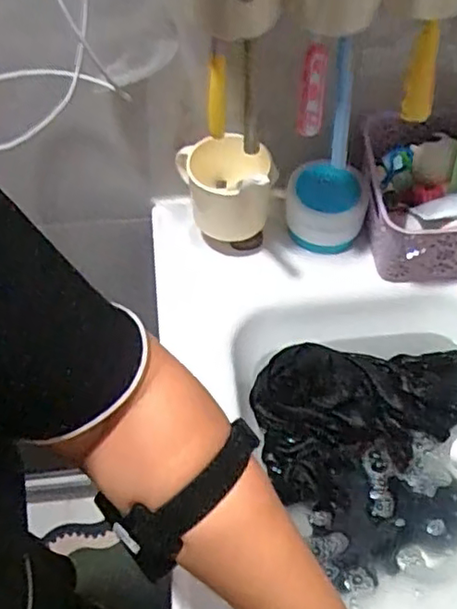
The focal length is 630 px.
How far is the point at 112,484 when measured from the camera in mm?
357

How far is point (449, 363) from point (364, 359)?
0.330 ft

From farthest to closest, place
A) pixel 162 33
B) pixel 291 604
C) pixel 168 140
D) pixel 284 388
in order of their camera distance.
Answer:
1. pixel 168 140
2. pixel 284 388
3. pixel 162 33
4. pixel 291 604

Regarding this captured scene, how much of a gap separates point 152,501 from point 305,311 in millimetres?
389

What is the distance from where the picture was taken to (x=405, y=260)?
658mm

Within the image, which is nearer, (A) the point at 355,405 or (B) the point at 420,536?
(B) the point at 420,536

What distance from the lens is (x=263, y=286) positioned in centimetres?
71.1

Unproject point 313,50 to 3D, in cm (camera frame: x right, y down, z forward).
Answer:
(6.3, -18.6, 46.6)

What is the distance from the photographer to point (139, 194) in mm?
740

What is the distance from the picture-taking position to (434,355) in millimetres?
704

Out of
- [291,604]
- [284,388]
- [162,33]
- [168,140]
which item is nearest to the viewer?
[291,604]

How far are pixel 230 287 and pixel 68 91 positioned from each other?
26.3cm

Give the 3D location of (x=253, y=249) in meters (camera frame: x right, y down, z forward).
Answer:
(0.030, -0.062, 0.711)

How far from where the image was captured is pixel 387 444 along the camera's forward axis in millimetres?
635

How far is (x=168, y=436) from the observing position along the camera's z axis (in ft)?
1.118

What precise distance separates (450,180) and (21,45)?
443mm

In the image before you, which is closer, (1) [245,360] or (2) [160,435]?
(2) [160,435]

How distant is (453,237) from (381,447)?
225 millimetres

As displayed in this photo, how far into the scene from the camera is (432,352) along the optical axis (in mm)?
705

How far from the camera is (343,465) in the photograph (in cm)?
62.0

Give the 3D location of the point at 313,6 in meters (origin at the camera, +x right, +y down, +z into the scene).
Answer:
(0.086, -0.297, 0.638)

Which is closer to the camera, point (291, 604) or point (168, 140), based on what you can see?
point (291, 604)
